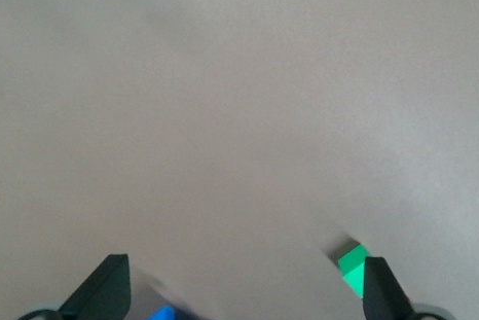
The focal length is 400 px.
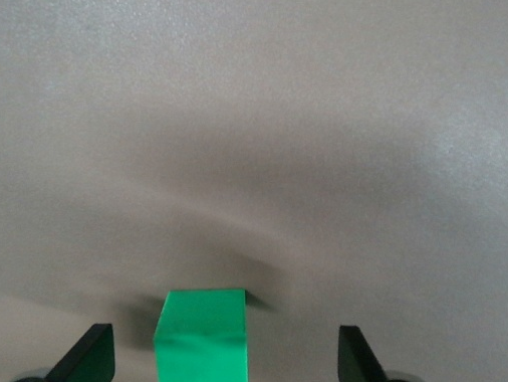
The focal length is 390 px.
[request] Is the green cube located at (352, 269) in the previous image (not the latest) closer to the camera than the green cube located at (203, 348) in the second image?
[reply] nope
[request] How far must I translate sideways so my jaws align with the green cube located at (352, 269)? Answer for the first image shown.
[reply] 9.1 centimeters to the right
